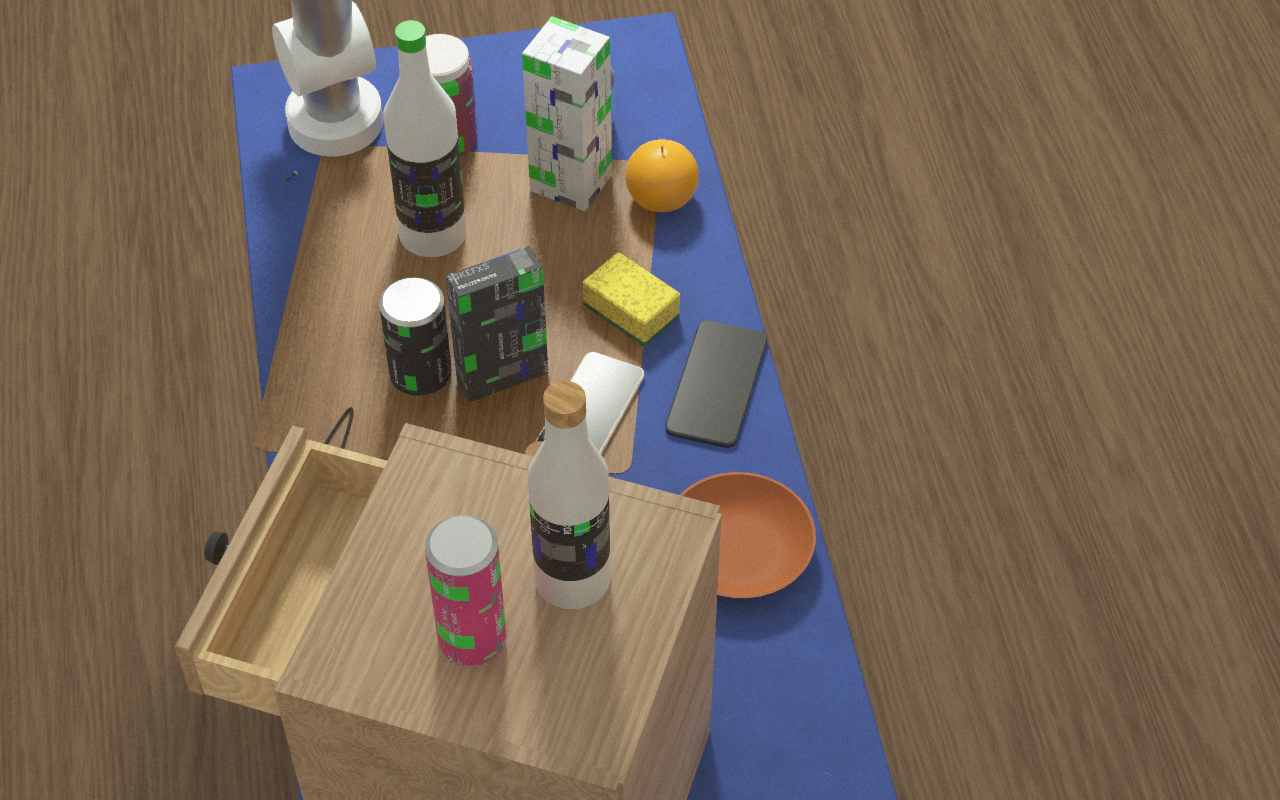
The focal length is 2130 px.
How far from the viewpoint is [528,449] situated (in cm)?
210.6

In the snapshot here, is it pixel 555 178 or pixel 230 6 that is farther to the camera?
pixel 230 6

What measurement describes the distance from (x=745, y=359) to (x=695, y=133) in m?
0.349

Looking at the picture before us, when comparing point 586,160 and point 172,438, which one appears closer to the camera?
point 586,160

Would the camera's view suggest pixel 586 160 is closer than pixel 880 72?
Yes

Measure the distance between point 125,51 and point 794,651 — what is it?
2.106 meters

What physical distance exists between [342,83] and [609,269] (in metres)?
0.387

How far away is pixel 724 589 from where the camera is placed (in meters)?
2.087

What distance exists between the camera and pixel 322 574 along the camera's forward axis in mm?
1785

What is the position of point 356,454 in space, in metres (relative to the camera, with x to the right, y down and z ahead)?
(-0.238, 0.046, 1.793)

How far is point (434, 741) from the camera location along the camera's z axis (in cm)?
160.1

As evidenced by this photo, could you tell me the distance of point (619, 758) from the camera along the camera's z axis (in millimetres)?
1586

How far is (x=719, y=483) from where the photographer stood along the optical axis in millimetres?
2154

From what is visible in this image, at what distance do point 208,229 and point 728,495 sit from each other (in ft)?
5.055

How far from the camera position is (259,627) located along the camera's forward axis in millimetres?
1753

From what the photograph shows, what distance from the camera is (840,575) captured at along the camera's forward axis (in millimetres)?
3023

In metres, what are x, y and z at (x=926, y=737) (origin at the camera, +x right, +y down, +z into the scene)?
(0.385, 0.454, 2.865)
